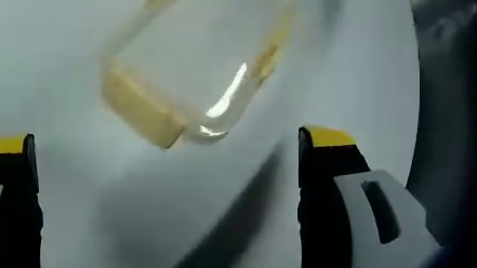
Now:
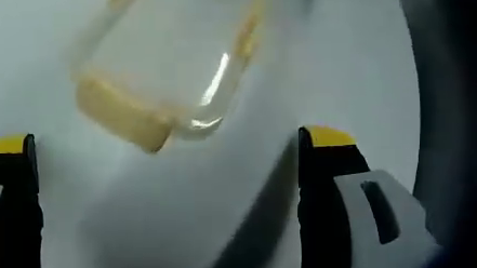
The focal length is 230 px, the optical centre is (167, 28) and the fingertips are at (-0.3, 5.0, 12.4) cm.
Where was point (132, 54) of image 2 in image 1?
[159, 58]
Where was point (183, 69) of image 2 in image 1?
[202, 78]
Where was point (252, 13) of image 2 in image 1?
[274, 34]
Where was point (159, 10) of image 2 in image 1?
[190, 19]
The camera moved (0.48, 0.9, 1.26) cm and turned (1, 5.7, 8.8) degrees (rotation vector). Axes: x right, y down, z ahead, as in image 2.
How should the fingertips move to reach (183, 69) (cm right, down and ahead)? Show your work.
Same point in image 1: (202, 78)
Lens distortion: small
With the camera's turn undone = (202, 78) rotated by (-1, -5.7, -8.8) degrees = (186, 77)
Parallax in y = 77 - 69 = 8 px, too small to triangulate
Depth by eye ≈ 14.8 cm
Right of the camera = (x - centre x) * depth / focal length = (183 - 167) * 14.8 / 230 = 1.0 cm
Down from the camera = (y - centre y) * depth / focal length = (69 - 28) * 14.8 / 230 = 2.6 cm
From the fingertips = (right, down, depth) - fingertips = (1.0, 2.6, 14.8) - (-0.3, 5.0, 12.4) = (1.3, -2.4, 2.4) cm
Is that point where the fingertips would close? no
